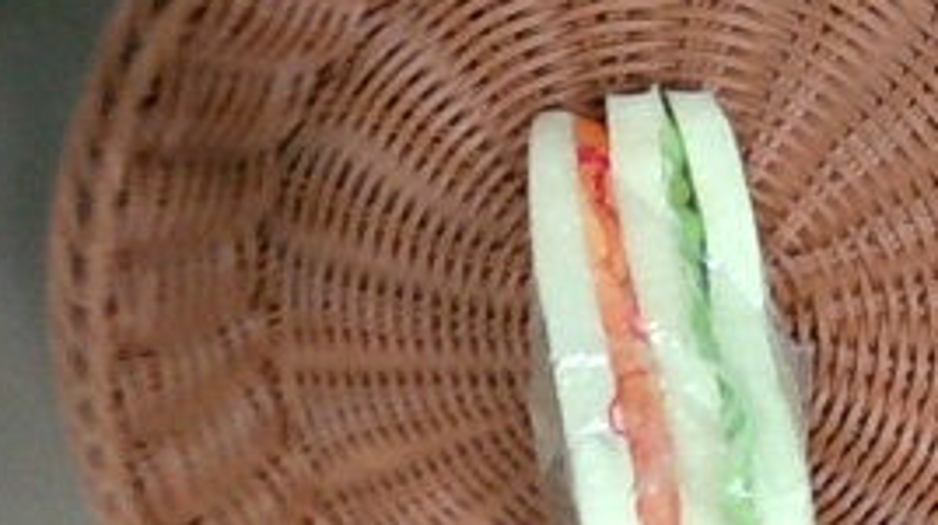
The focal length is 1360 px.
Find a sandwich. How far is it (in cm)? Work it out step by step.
Position in the image: (687, 519)
Opposite edges: (559, 458), (798, 425)
Size in pixels = √((798 - 559)² + (458 - 425)²) = 241 px
True size ≈ 5.3 cm
Distance from the camera = focal length · true size / size in pixels = 1360 · 5.3 / 241 = 29.9 cm
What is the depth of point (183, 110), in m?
0.315
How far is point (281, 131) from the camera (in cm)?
34.2
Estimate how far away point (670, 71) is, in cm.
33.5
